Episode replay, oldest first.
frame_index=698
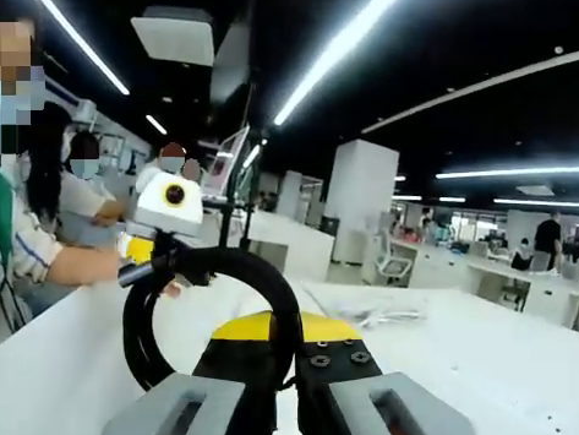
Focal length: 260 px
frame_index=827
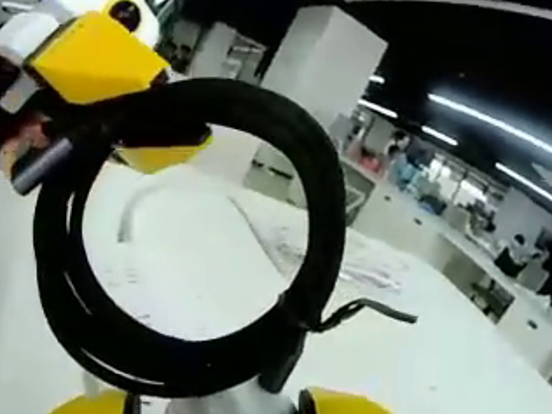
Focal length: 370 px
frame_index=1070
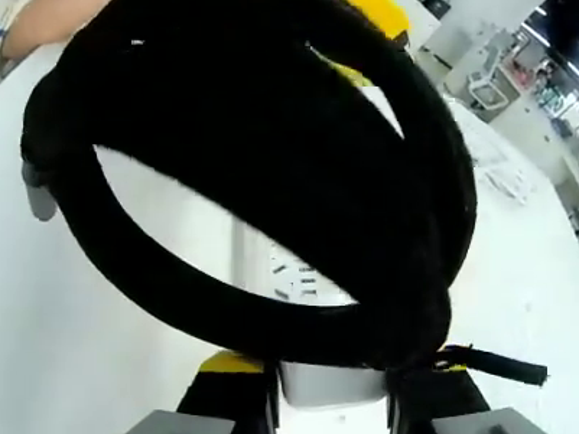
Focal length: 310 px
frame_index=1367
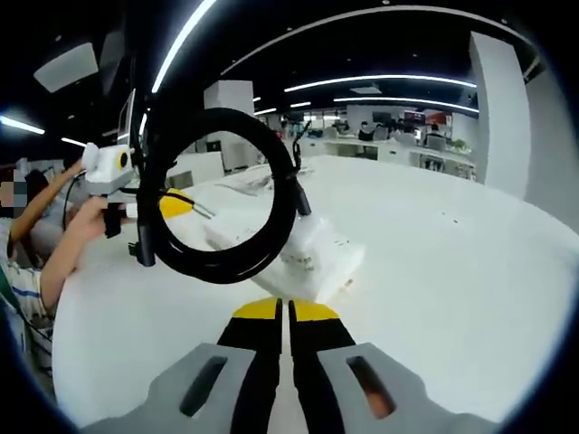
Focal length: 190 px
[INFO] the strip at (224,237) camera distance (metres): 0.23
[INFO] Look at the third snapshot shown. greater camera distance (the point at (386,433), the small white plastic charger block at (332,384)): point at (386,433)
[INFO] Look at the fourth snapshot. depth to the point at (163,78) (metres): 2.62
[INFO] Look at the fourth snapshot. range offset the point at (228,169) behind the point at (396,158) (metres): 2.33
